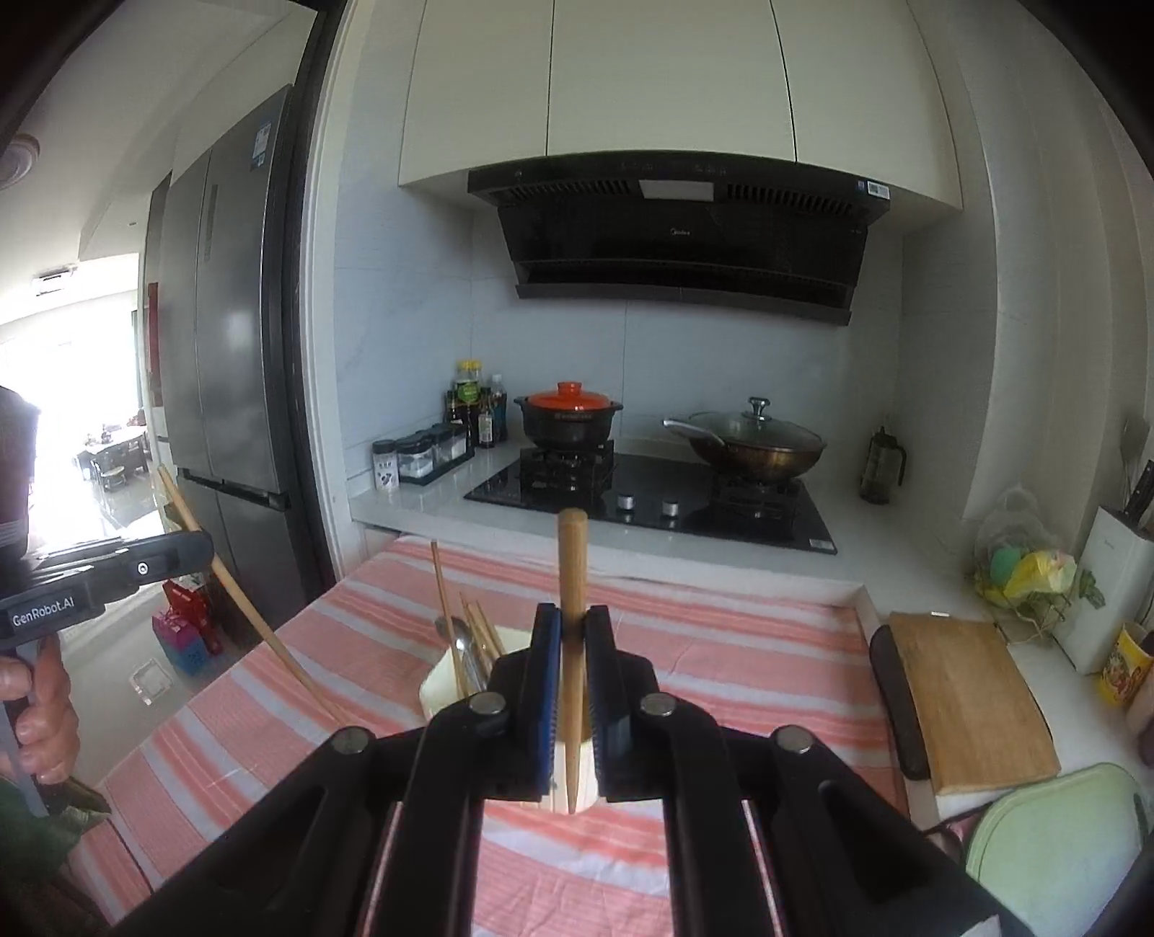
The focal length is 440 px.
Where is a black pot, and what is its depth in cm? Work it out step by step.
Pixel: (570, 431)
Edges: (523, 423), (611, 427)
Size in pixels = √((611 - 523)² + (427 - 423)²) = 88 px
Real size ≈ 19.9 cm
Depth = focal length · real size / size in pixels = 440 · 19.9 / 88 = 99.5 cm
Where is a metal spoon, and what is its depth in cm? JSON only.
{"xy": [474, 675], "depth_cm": 40.5}
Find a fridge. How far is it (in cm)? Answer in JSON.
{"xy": [222, 339], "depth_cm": 82.0}
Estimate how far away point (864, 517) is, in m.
0.87
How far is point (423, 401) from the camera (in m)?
1.12
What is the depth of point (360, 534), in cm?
94.0
